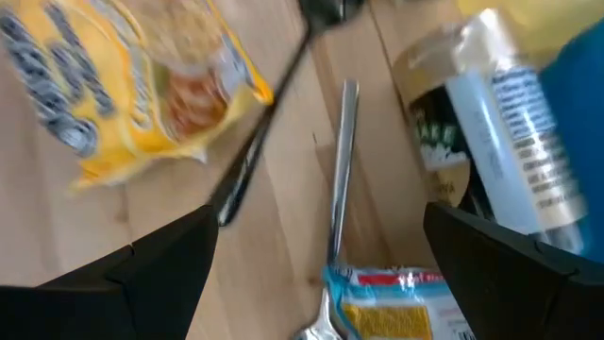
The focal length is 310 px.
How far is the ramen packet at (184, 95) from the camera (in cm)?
15.8
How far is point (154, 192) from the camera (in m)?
0.186
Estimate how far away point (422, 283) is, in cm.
14.1
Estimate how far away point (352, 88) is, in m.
0.189
